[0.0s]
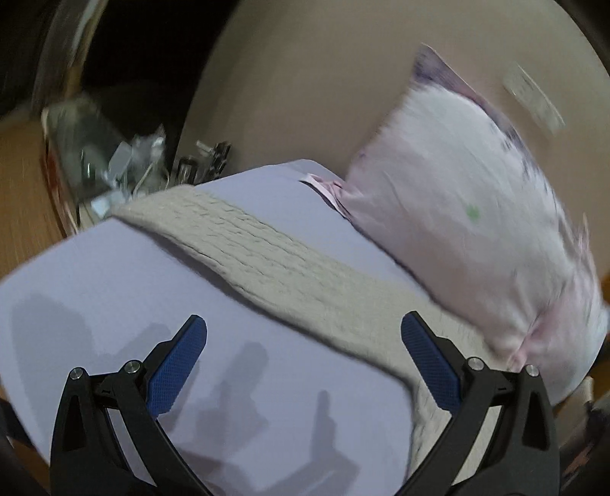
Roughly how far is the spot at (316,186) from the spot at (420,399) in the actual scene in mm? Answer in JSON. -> {"estimate_mm": 381}
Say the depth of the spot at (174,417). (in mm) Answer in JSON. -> {"estimate_mm": 104}
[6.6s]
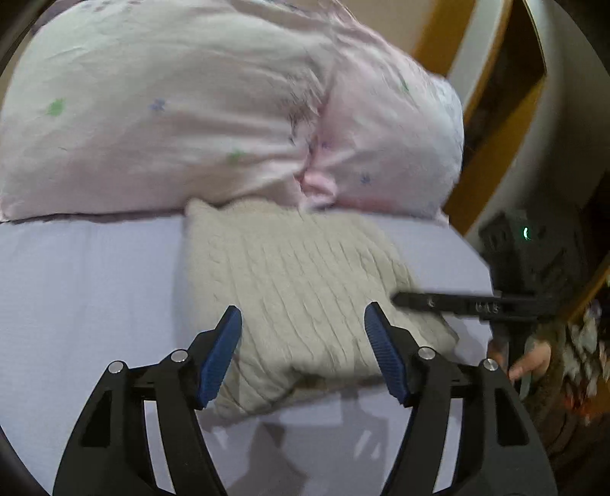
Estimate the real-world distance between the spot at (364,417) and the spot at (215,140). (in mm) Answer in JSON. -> {"estimate_mm": 345}
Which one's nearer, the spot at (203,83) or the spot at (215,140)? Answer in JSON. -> {"estimate": "spot at (203,83)"}
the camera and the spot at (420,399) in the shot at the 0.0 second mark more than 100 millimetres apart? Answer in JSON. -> {"estimate": true}
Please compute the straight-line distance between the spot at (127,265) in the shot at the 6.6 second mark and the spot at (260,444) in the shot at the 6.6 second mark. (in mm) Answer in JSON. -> {"estimate_mm": 219}
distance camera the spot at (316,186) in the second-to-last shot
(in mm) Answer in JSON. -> {"estimate_mm": 427}
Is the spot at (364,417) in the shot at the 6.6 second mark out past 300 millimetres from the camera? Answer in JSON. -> {"estimate": false}
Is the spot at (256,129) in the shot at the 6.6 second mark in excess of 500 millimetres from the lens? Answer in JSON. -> {"estimate": false}
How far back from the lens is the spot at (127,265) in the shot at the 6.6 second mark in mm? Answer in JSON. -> {"estimate_mm": 205}
